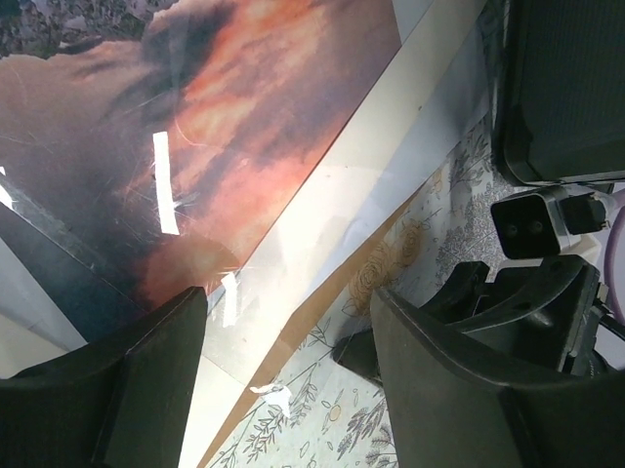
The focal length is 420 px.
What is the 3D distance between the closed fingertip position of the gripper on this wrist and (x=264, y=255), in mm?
28

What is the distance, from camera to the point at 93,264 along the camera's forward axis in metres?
0.122

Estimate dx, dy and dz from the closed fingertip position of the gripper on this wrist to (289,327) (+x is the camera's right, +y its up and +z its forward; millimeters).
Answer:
(-2, -22, 40)

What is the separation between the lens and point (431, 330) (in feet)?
0.329

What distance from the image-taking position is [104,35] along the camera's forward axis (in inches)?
4.58

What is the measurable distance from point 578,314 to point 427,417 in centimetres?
15.9

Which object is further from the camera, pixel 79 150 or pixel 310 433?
pixel 310 433

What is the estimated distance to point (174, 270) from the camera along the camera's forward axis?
0.466 ft

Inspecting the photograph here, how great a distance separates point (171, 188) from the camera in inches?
5.41

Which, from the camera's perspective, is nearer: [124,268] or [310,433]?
[124,268]

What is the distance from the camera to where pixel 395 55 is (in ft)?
0.722

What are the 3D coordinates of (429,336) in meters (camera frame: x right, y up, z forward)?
(0.026, -0.023, 0.096)

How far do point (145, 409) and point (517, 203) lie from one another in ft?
0.839

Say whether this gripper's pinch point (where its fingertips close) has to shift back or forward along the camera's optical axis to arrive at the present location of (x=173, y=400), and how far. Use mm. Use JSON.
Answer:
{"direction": "back", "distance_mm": 43}

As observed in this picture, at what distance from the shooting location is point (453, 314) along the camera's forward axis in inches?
9.75

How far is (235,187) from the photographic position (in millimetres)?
157

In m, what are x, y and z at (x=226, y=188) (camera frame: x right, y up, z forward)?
(-0.032, 0.017, 0.154)

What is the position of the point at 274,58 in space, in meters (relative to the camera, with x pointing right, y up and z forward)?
(-0.015, 0.068, 0.162)

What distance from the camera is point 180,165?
5.46 inches

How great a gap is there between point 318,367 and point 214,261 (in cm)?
9.1

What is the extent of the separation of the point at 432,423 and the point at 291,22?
0.150 metres

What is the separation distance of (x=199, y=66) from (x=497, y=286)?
21.1 cm

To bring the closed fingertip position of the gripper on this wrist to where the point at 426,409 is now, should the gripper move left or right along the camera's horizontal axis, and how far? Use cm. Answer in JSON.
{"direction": "right", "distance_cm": 3.3}

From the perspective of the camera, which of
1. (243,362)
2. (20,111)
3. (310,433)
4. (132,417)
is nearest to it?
(132,417)

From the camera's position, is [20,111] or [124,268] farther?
[124,268]

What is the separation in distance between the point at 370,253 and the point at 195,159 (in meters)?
0.117

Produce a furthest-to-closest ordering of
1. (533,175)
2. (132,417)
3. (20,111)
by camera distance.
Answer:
(533,175) > (20,111) > (132,417)
